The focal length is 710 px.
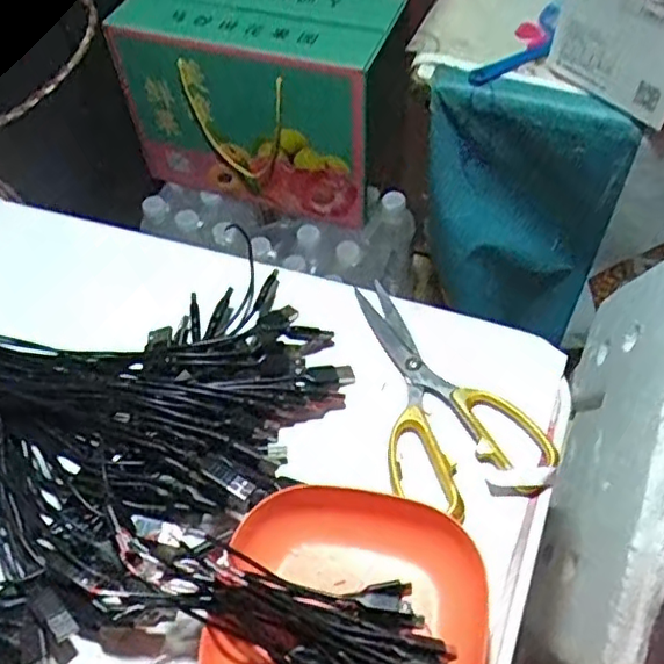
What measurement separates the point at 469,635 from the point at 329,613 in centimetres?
7.3

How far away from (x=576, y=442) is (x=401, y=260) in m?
0.47

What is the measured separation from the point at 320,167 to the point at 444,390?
0.47 m

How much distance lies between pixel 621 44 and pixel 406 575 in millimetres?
425

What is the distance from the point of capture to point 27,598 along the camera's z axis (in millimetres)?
388

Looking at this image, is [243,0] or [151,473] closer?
[151,473]

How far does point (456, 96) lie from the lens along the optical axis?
622 millimetres

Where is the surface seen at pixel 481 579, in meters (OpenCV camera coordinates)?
(0.079, 0.131, 0.375)

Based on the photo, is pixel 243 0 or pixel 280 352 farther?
pixel 243 0

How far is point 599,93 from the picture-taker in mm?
593

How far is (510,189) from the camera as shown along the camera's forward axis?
26.85 inches

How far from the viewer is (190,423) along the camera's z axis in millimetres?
428

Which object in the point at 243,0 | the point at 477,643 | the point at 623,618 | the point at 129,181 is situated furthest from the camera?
the point at 129,181

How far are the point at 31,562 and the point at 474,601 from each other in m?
0.25

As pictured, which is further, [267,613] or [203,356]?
[203,356]

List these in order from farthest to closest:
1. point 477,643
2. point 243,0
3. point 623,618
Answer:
point 243,0
point 623,618
point 477,643

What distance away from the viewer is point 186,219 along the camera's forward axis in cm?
96.8

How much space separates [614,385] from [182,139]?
0.61 meters

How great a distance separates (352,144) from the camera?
82.7 centimetres

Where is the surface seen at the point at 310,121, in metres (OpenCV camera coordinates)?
(-0.025, -0.240, 0.820)

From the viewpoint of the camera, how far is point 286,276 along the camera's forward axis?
0.54 metres

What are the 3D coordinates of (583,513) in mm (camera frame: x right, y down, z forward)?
(202, 146, 574)

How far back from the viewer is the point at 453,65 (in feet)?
2.06
